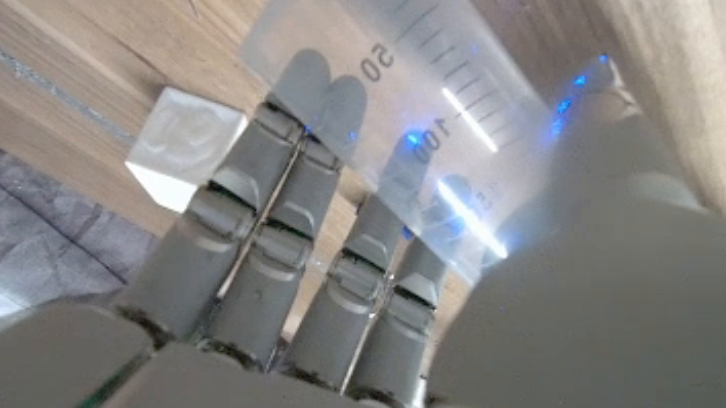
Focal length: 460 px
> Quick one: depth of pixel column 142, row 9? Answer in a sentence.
I'd estimate 0.229 m.
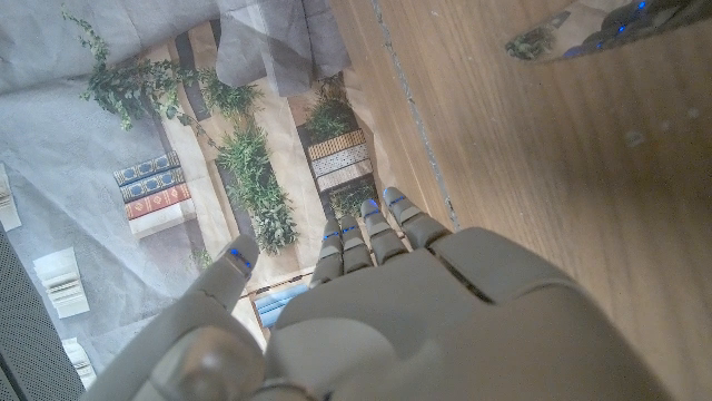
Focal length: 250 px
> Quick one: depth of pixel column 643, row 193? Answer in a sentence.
I'd estimate 0.084 m.
